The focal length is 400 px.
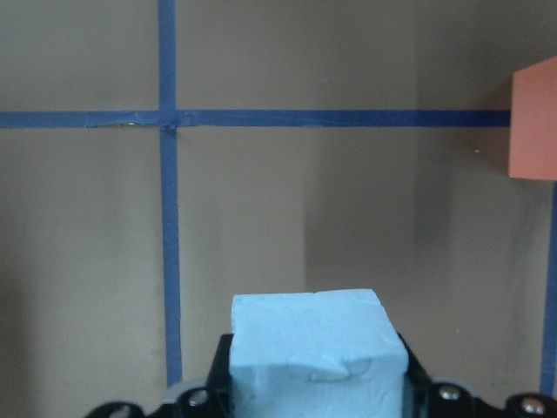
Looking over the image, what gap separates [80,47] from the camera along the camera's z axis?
0.241 meters

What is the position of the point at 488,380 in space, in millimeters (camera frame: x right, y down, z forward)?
(135, 111, 262)

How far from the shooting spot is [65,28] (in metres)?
0.240

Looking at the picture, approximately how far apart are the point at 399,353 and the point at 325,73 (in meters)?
0.172

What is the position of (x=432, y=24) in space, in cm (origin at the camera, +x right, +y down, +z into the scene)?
(9.0, -10.9, 23.8)

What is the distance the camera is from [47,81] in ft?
0.797

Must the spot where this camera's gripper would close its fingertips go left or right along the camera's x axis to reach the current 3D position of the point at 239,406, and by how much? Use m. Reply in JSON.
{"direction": "left", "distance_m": 0.024}

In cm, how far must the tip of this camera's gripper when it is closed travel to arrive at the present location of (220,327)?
11.2

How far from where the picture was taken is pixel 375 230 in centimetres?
25.2

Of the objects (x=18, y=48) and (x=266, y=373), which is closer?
(x=266, y=373)

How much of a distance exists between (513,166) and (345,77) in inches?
4.48

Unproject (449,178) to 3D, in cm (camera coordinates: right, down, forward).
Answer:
(10.4, -1.9, 24.8)

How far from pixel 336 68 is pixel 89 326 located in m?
0.224

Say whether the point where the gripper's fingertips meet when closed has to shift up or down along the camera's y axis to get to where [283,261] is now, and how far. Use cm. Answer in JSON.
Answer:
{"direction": "up", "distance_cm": 2.5}

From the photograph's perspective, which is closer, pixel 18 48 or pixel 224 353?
pixel 224 353

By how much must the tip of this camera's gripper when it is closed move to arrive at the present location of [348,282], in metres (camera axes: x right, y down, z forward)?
(0.031, -0.011, 0.095)

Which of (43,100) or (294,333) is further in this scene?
(43,100)

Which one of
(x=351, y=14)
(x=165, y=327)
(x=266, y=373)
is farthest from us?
(x=165, y=327)

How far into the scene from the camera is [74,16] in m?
0.239

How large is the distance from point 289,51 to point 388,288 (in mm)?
157

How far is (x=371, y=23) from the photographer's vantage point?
239 mm

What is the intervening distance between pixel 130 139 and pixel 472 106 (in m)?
0.208

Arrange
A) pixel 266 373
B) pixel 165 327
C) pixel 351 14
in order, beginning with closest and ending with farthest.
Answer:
pixel 266 373 → pixel 351 14 → pixel 165 327

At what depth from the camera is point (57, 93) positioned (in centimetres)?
24.4

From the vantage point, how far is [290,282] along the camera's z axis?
0.255m

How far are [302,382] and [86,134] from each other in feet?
0.659

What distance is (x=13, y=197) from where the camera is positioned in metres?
0.250
